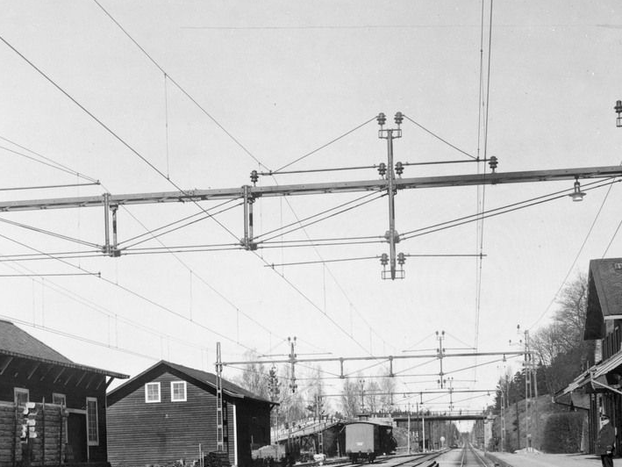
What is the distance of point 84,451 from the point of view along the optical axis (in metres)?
39.3

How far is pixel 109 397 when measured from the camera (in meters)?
56.6

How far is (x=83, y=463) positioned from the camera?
114 ft

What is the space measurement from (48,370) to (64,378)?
1.74 m

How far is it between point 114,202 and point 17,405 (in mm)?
9996

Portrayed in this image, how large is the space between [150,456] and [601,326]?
2592 centimetres

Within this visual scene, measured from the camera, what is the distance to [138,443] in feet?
185

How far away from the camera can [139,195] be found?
59.5ft

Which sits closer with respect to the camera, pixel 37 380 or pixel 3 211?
pixel 3 211

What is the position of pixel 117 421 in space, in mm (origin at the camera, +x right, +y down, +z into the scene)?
(-10961, 10630, 56681)

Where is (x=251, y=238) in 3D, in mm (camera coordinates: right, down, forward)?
(-1072, 88, 18212)

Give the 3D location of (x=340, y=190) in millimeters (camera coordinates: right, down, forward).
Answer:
(522, -747, 18008)

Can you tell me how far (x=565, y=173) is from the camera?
17.9 meters

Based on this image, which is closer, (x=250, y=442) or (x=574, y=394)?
(x=574, y=394)

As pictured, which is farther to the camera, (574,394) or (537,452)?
(537,452)

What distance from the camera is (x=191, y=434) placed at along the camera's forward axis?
5539 centimetres

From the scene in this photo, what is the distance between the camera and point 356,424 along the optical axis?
77891mm

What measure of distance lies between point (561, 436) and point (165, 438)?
29908 mm

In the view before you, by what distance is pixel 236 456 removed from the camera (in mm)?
58502

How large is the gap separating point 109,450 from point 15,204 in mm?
41649

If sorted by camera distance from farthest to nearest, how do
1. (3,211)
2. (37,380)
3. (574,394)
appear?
(574,394) → (37,380) → (3,211)

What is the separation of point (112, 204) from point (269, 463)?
4635 cm

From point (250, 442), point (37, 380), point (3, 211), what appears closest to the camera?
point (3, 211)
